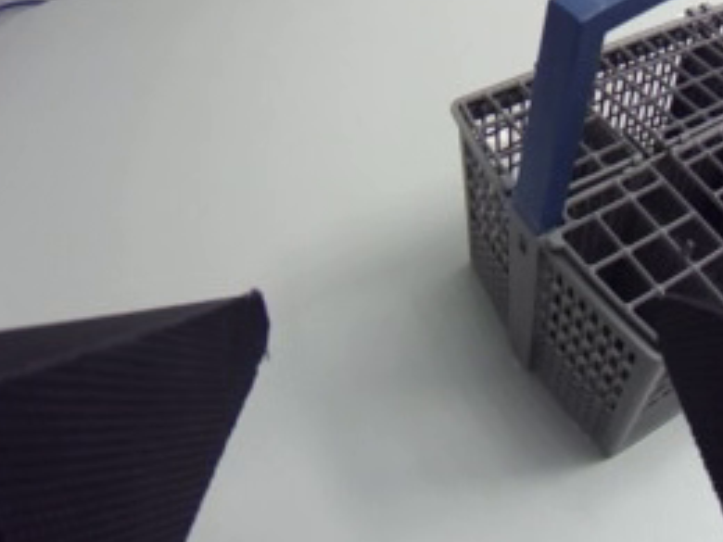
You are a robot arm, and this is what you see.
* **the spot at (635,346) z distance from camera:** 19 cm.
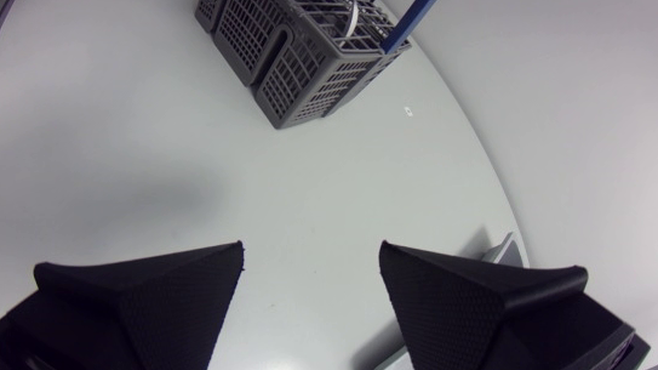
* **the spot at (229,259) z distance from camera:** 9 cm.
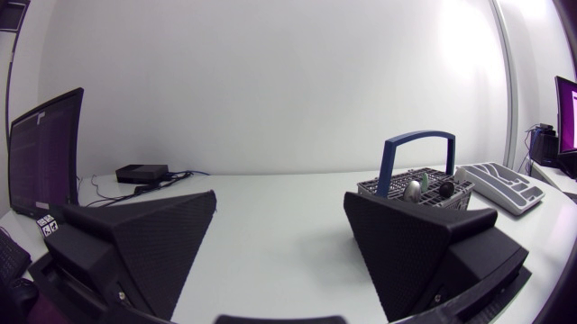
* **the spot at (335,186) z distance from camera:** 65 cm.
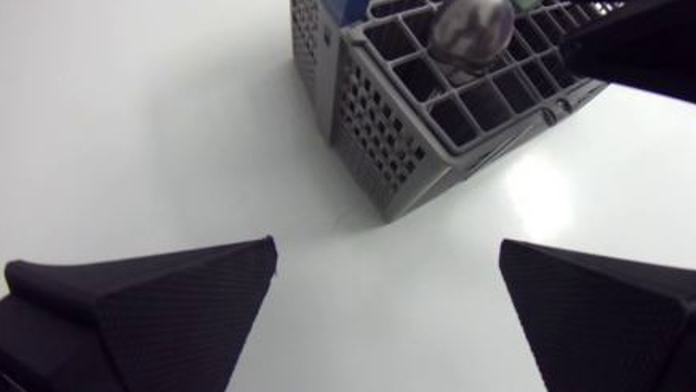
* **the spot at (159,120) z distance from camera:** 23 cm.
